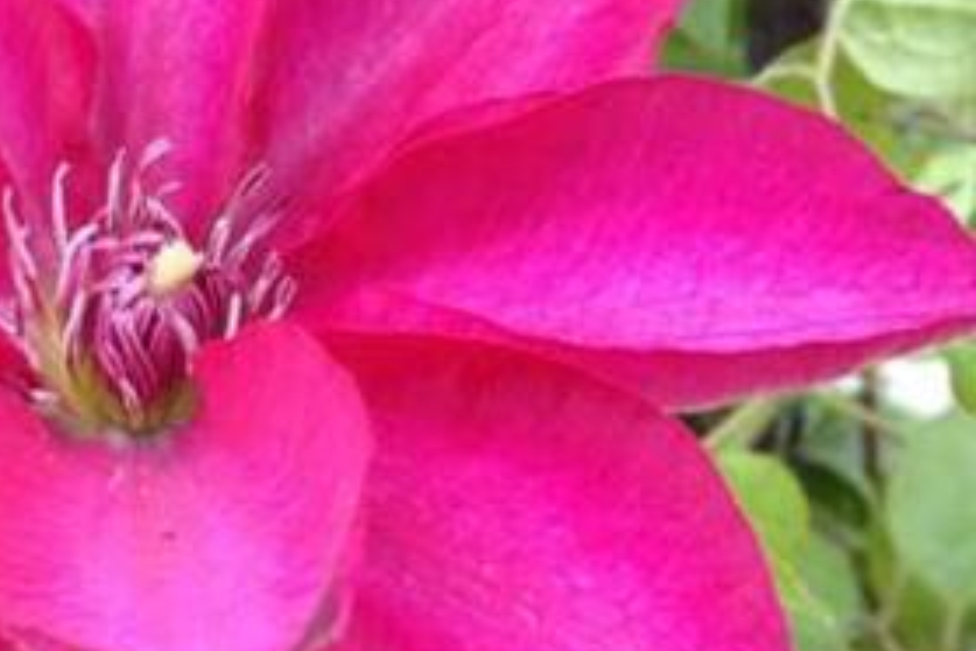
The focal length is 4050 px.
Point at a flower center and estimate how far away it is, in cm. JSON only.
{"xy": [134, 292], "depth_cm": 33.9}
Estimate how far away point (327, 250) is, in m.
0.332
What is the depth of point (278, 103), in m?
0.343
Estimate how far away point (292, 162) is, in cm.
34.4
